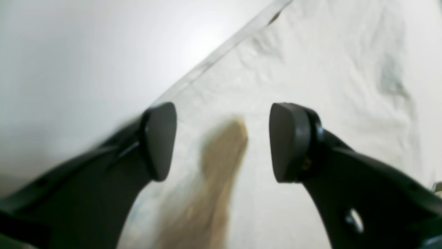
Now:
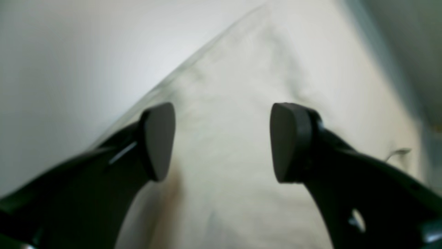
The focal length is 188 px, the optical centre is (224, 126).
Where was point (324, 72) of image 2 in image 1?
[424, 49]
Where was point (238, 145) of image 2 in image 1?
hidden
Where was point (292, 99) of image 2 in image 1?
[377, 86]
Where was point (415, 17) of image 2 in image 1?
out of view
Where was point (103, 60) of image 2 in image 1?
out of view
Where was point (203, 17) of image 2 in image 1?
out of view
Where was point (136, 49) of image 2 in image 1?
out of view
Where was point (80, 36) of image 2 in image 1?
out of view
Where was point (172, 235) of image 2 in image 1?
out of view
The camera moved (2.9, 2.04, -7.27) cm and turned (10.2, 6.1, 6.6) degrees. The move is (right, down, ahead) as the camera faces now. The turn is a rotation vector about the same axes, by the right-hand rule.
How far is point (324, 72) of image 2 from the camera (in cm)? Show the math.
Same point in image 1: (424, 49)
Lens distortion: too large to triangulate
Depth ≈ 33.9 cm
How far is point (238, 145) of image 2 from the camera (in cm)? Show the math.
Same point in image 1: hidden, so can't triangulate
Depth ≈ 22.2 cm
